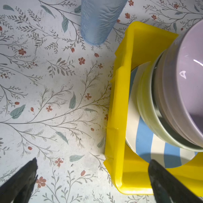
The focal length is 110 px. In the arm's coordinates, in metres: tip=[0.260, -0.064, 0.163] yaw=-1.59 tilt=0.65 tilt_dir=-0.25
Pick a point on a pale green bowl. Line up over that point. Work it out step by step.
Pale green bowl: pixel (147, 98)
Going straight down, the gripper lands at: (77, 139)
Offset right in the picture ≈ 0.088 m
Offset up in the picture ≈ 0.064 m
Picture right, in the arm's axes = (cos(yaw), sin(yaw)) = (cos(-1.59), sin(-1.59)) = (-0.019, -1.000)
Picture up, in the arm's axes = (-sin(yaw), cos(yaw)) = (1.000, -0.019)
Move = offset right · picture right + offset up · picture up = 0.088 · (-0.019, -1.000) + 0.064 · (1.000, -0.019) = (0.062, -0.089) m
New position = tip + move = (0.260, -0.064) + (0.062, -0.089) = (0.322, -0.153) m
Distance to move = √(0.062² + (-0.089)²) = 0.108 m
Lined up before the move (within 0.02 m)? 0.108 ≥ 0.02, so no
